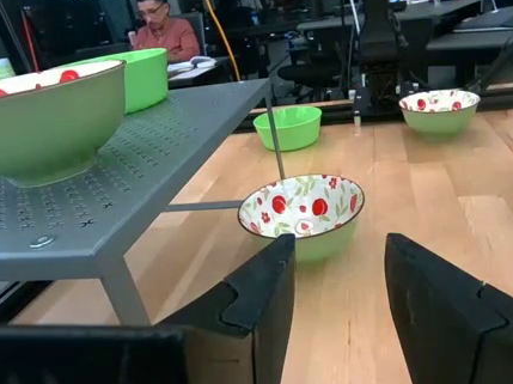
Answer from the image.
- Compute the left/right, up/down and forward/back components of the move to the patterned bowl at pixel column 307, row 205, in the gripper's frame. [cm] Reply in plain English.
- Measured from the fingertips in the gripper's frame, the patterned bowl at pixel column 307, row 205 lies 1.0 centimetres left, 11.2 centimetres down and 29.7 centimetres forward.
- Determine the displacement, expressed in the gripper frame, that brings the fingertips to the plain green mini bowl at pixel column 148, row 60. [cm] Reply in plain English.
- To land the fingertips on the plain green mini bowl at pixel column 148, row 60, translate the gripper 16.2 centimetres left, 4.1 centimetres up and 28.9 centimetres forward.
